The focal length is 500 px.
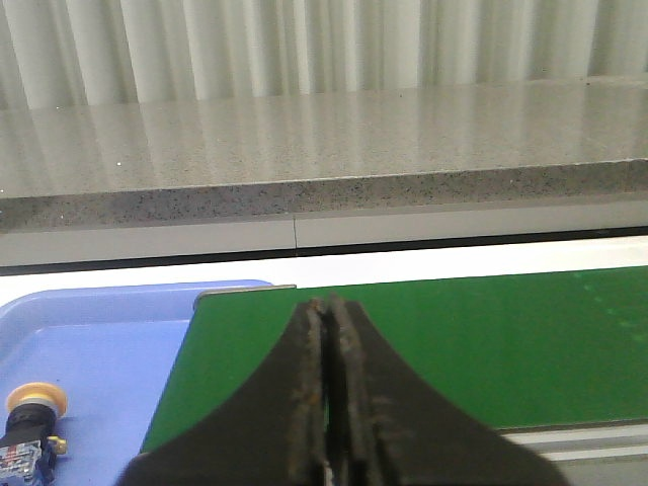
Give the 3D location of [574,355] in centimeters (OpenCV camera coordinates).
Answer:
(14.5, 7.7, 29.2)

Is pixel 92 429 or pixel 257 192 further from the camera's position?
pixel 257 192

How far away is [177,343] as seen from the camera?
42.4 cm

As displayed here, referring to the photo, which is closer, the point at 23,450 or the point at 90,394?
the point at 23,450

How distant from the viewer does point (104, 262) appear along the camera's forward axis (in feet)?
1.865

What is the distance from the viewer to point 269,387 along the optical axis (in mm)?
75

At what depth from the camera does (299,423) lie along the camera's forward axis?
63 mm

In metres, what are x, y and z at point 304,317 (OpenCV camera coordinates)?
(-0.004, 0.019, 0.100)

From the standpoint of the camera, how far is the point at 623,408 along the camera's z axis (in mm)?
254

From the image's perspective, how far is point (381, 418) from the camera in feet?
0.214

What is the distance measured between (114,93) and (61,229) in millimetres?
549

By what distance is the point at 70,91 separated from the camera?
1.006 m

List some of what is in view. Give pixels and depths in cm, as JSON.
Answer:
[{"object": "button", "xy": [30, 431], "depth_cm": 30.9}, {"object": "blue tray", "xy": [100, 354], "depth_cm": 41.7}]

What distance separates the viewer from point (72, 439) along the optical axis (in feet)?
1.126

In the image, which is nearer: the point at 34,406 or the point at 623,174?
the point at 34,406

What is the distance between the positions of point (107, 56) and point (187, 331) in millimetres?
829

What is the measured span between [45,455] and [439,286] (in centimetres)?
27.7

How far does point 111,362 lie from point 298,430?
39.5 centimetres
